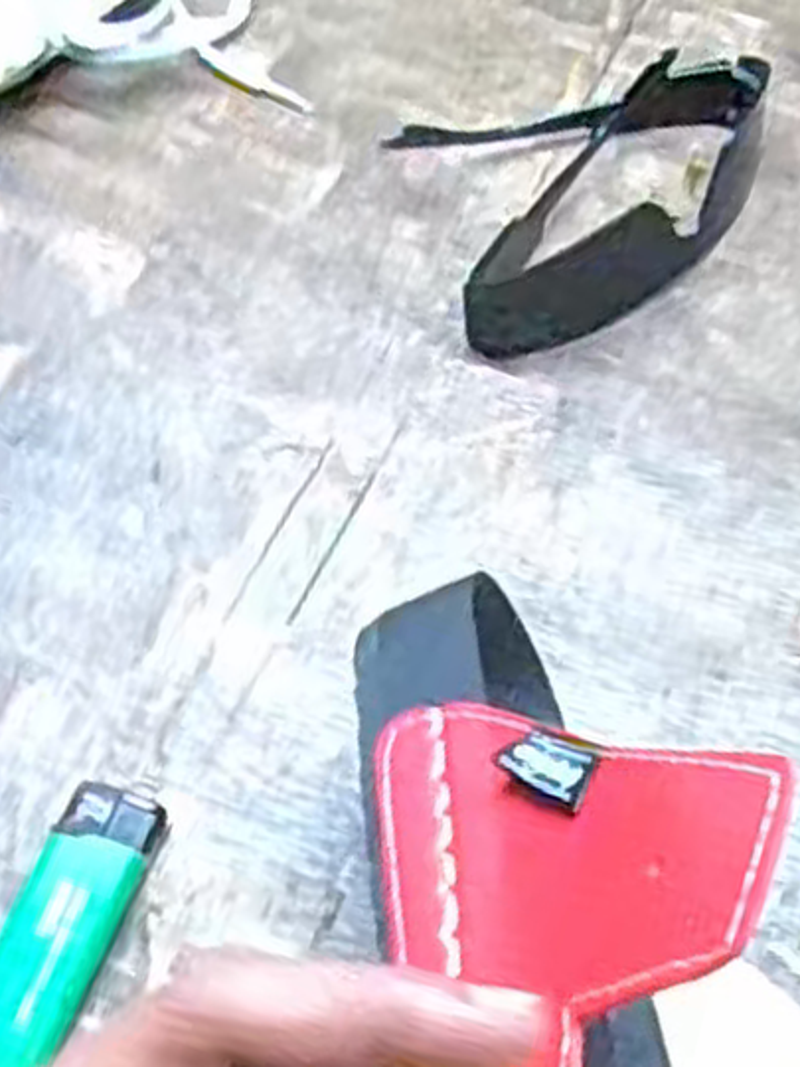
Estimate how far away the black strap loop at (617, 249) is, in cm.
48.1
